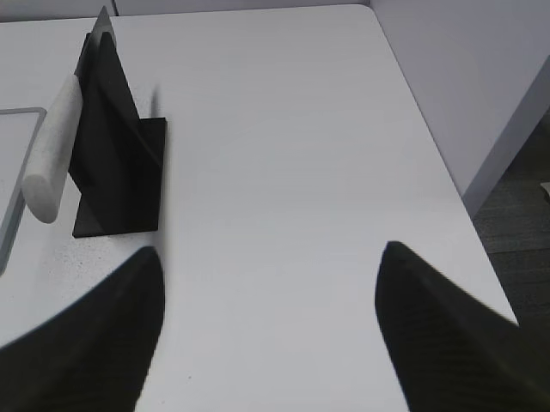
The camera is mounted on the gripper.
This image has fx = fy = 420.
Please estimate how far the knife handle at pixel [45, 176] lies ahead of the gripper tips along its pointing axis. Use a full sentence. Only counting the approach direction, the knife handle at pixel [45, 176] is forward of the fingertip plane by 14.3 cm.
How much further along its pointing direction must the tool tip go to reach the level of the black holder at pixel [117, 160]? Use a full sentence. Only counting the approach direction, the black holder at pixel [117, 160] is forward of the fingertip plane by 27.2 cm.
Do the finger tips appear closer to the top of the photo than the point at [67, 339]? Yes.
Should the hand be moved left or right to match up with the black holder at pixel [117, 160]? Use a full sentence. With the gripper as reference, the black holder at pixel [117, 160] sits to the left.
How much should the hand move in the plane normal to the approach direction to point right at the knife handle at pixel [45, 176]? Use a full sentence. To center the knife handle at pixel [45, 176] on the tool axis, the gripper moves 13.6 cm left and 2.6 cm down.
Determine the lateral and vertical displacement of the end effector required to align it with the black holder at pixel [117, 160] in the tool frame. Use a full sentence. Aligning the claw with the black holder at pixel [117, 160] in the gripper's own frame takes 13.9 cm left and 6.4 cm down.
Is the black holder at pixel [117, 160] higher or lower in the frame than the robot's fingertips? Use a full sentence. The black holder at pixel [117, 160] is higher in the frame.
